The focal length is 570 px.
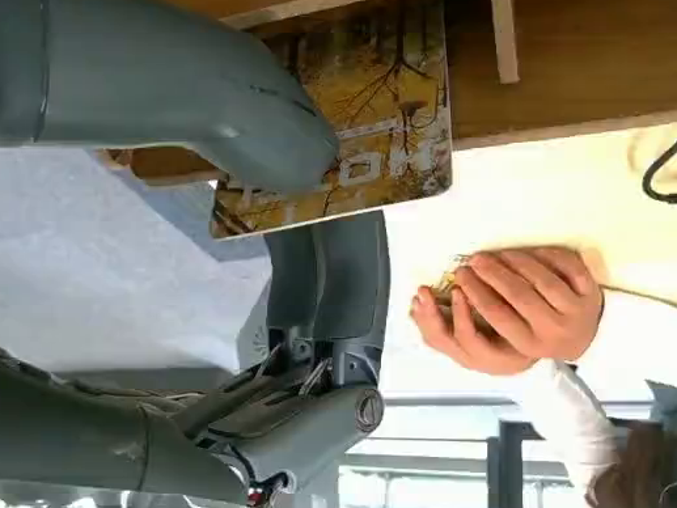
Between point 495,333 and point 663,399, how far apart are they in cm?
43.9

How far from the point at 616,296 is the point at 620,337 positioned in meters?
0.033

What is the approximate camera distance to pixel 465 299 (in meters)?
0.470

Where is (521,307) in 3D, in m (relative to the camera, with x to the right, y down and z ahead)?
(0.140, 0.041, 0.436)

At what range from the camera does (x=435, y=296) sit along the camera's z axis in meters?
0.508

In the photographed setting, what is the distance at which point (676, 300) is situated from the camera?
478 millimetres

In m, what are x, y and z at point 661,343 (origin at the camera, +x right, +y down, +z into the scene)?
(0.260, 0.072, 0.458)

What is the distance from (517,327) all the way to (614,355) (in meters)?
0.090

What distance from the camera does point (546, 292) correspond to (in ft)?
1.421

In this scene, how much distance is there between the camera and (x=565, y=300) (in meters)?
0.434

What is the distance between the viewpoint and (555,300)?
0.434m

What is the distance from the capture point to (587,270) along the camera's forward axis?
0.437 metres

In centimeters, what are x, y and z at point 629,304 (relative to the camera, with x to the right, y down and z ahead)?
(23.2, 4.0, 45.5)

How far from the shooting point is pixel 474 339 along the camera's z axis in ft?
1.581

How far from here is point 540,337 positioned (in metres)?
0.450
